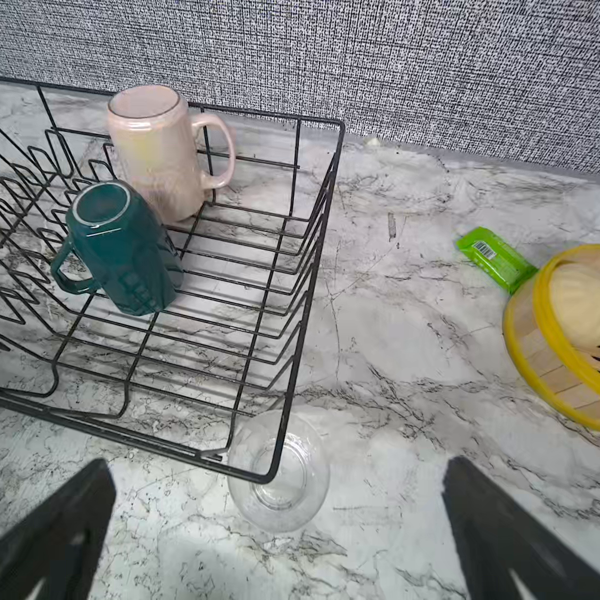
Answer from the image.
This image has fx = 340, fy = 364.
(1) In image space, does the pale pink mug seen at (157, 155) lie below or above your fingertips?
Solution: In the 2D image, the pale pink mug seen at (157, 155) is above the fingertips.
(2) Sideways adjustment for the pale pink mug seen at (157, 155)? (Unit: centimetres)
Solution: Probably 12.7 centimetres left.
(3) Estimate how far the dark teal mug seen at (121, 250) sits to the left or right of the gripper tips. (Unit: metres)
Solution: Approximately 0.137 metres left.
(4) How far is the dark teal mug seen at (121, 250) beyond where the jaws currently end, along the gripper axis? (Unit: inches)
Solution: 8.2 inches forward.
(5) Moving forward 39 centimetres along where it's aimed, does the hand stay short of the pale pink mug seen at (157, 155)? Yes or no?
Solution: no
